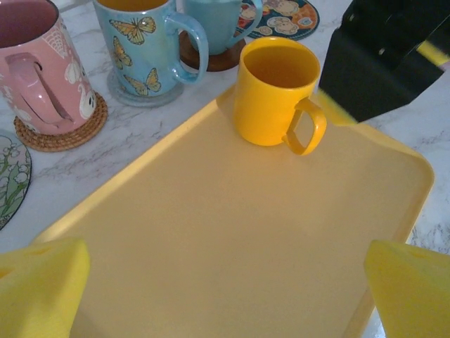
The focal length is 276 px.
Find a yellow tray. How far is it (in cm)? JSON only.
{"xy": [212, 233], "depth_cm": 27.4}
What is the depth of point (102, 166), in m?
0.31
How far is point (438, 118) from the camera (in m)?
0.39
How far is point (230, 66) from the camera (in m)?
0.41
